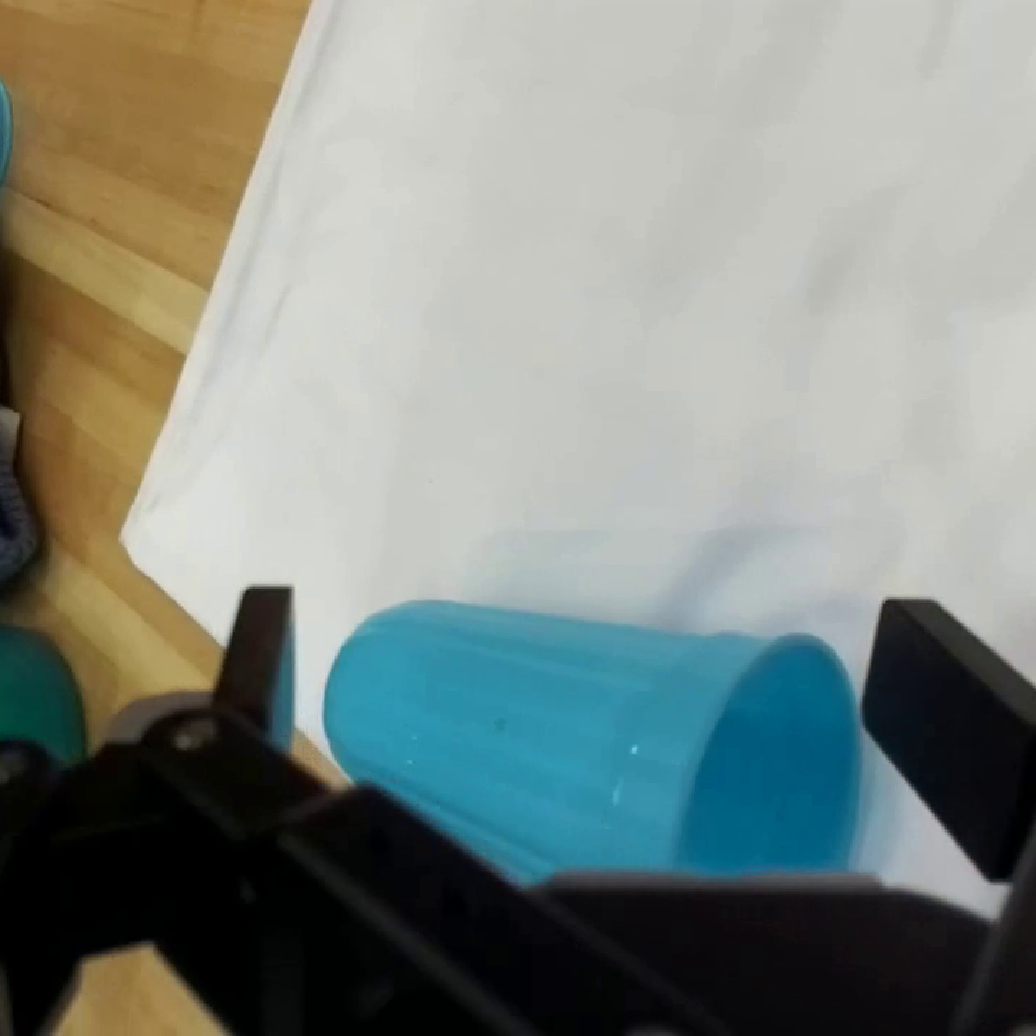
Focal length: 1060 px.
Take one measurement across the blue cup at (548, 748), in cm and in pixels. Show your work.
Real size ≈ 13.2 cm
Endpoints: (326, 728), (859, 776)
Size in pixels = sqrt((859 - 326)^2 + (776 - 728)^2) = 535 px
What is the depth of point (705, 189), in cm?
27.2
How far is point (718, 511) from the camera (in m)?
0.27
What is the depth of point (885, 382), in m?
0.24
